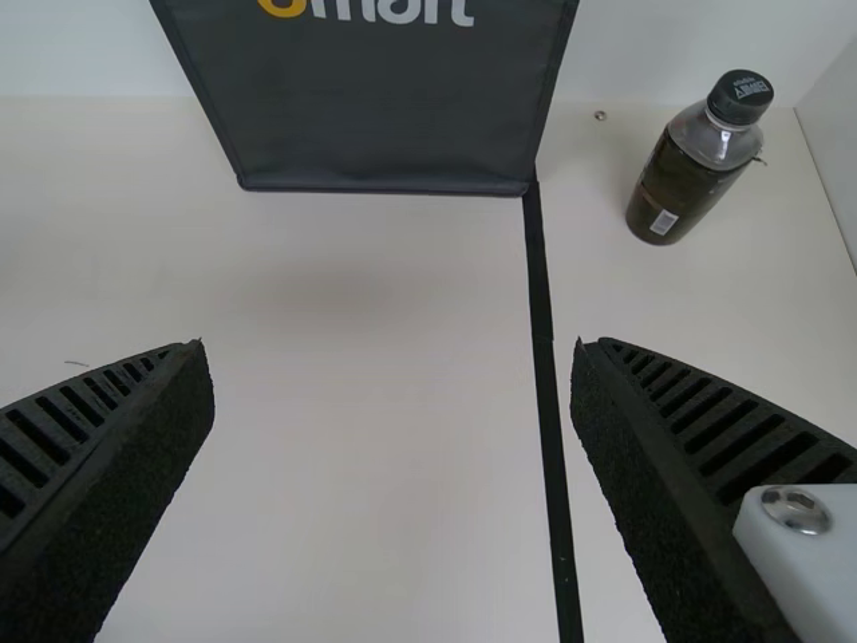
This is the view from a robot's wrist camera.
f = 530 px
I'm curious how long the bottle is. Give it in inches. No need to be exact. Use a full sentence. Tip to tip, the bottle measures about 6 inches.
Check whether the width of the bottle is under 1 inch. No.
What's the as-the-crow-flies distance from the black strip at <567, 592> to the bottle at <710, 144> (inches)? No need to be exact. Use a full sentence. In the real scene, the black strip at <567, 592> and the bottle at <710, 144> are separated by 14 inches, point to point.
What distance separates the black strip at <567, 592> from the camera (inches)? No need to be exact. Use a full sentence. The black strip at <567, 592> is at a depth of 15 inches.
How far back from the lens is the bottle (inches)? No need to be exact. Use a full sentence. The distance from the camera to the bottle is 16 inches.
